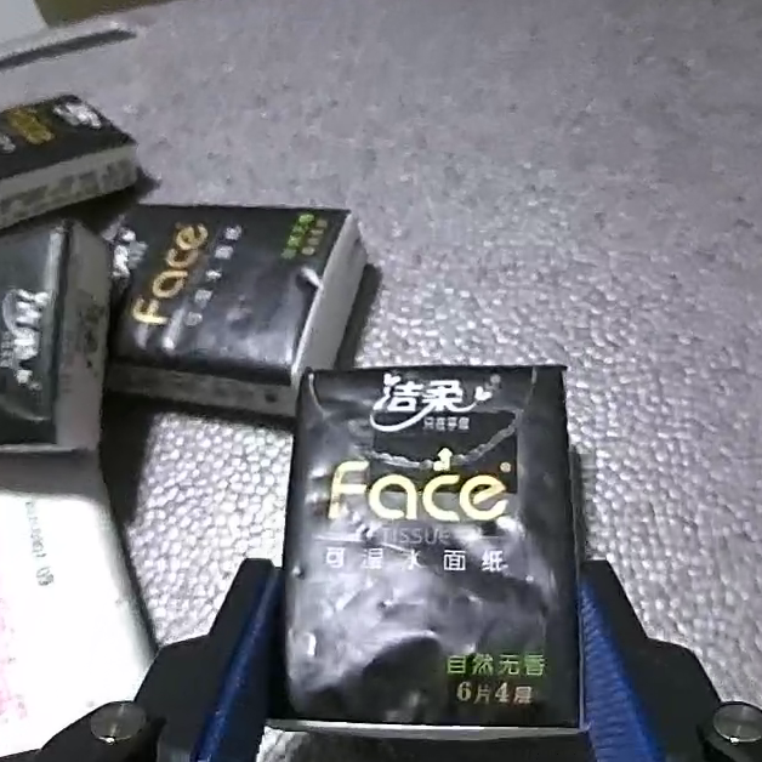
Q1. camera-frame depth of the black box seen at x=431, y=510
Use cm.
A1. around 11.5 cm

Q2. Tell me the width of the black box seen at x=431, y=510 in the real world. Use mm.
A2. around 45 mm

